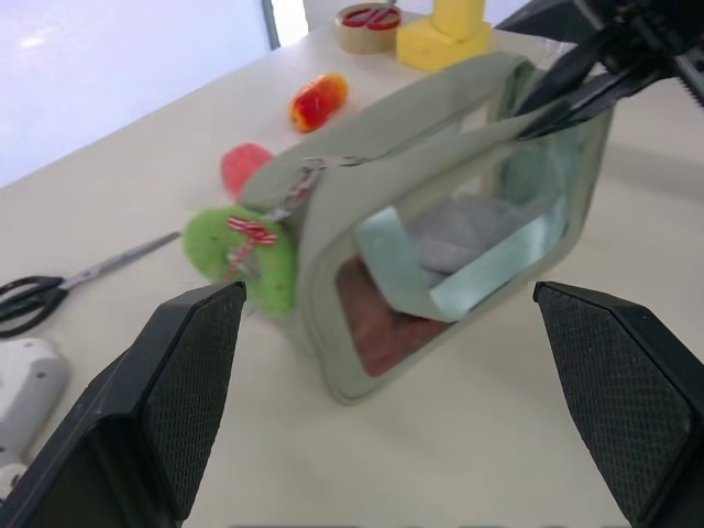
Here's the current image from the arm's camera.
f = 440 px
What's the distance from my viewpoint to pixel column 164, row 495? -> About 2.5 inches
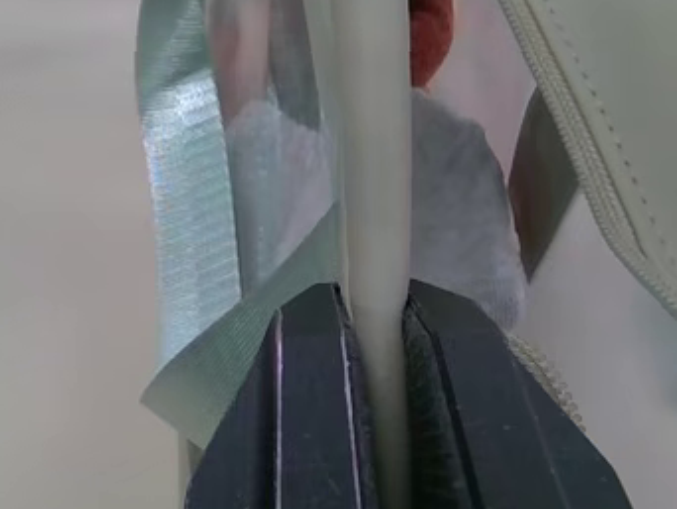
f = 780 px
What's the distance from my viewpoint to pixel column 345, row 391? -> About 2.7 inches
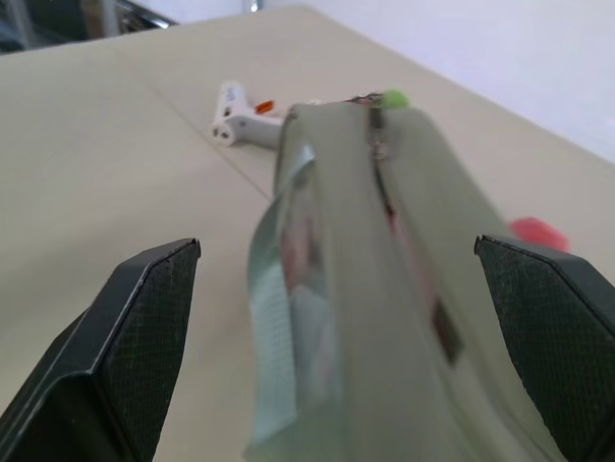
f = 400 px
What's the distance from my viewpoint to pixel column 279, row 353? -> About 9.1 inches
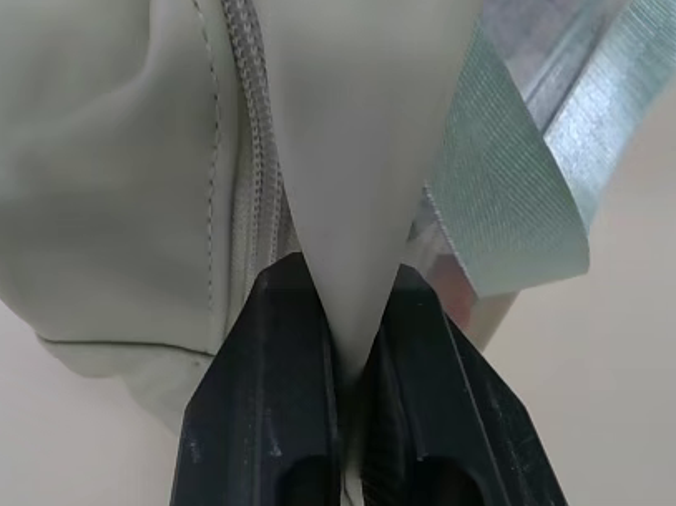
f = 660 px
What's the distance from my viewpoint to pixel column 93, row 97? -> About 3.6 inches
